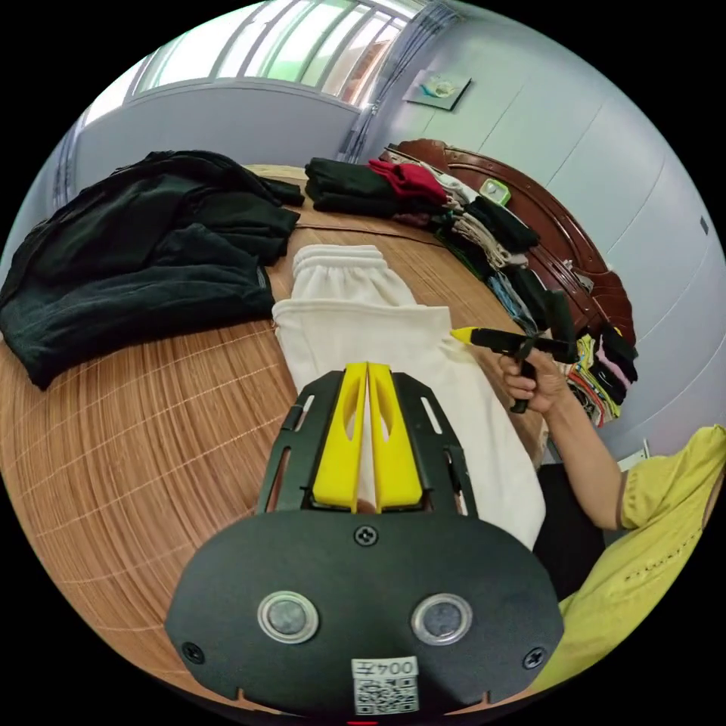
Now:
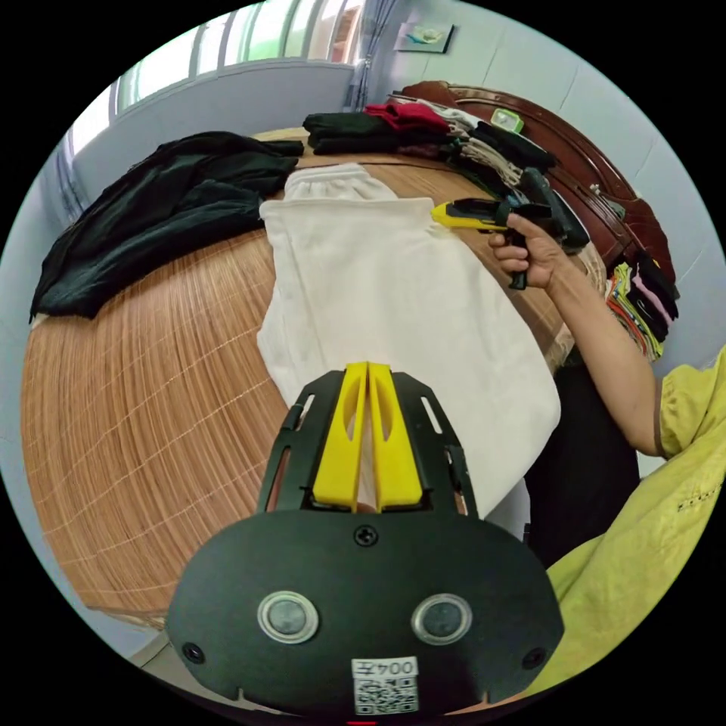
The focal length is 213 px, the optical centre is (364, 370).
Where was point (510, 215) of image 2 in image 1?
[531, 352]
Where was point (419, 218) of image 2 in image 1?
[436, 331]
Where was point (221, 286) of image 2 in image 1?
[219, 415]
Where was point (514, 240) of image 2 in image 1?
[525, 371]
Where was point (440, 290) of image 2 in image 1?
[466, 433]
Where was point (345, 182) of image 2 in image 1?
[364, 272]
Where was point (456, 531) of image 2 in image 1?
on the gripper
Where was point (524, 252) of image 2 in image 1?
[533, 384]
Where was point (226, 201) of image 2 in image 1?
[218, 266]
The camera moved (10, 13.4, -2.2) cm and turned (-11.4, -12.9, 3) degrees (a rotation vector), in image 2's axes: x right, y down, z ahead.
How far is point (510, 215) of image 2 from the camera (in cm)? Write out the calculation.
Same point in image 1: (531, 352)
Lens distortion: too large to triangulate
Estimated depth ≈ 22.0 cm
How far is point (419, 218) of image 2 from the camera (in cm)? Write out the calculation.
Same point in image 1: (436, 331)
Lens distortion: too large to triangulate
Estimated depth ≈ 32.8 cm
